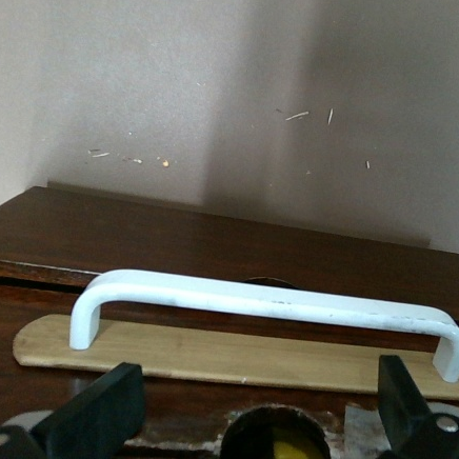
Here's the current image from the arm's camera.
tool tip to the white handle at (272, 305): 2.6 cm
